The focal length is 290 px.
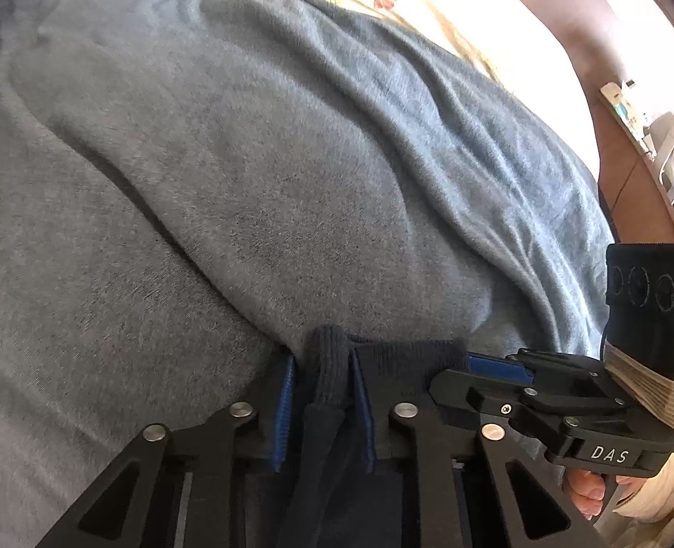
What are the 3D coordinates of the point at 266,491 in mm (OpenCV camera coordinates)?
(-26, 84, 87)

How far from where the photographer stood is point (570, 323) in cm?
20.9

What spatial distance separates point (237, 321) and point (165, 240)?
41mm

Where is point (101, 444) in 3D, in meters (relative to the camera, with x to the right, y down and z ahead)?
(-0.083, 0.060, 0.064)

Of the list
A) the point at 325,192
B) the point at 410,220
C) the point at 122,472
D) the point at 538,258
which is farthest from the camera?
the point at 538,258

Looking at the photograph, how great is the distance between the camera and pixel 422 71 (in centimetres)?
19.6

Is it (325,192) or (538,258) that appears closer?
(325,192)

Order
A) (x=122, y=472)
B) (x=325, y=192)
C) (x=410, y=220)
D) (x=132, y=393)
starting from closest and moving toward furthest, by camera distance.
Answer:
1. (x=122, y=472)
2. (x=132, y=393)
3. (x=325, y=192)
4. (x=410, y=220)

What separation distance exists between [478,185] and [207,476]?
23.4cm

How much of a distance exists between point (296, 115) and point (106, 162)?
101mm

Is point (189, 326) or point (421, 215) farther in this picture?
point (421, 215)

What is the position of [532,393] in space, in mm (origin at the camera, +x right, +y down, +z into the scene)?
(81, 47, 92)

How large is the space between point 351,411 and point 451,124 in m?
0.226

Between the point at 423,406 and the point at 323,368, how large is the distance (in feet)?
0.140

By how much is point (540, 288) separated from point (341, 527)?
213mm

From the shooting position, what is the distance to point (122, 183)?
8.9 centimetres

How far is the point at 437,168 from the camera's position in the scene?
0.597 feet

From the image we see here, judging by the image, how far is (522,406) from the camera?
9.0cm

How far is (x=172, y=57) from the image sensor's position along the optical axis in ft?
0.376

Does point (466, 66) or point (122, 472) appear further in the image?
point (466, 66)

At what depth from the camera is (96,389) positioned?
0.069 meters

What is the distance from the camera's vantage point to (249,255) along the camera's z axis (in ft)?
0.353

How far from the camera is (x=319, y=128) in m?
0.147
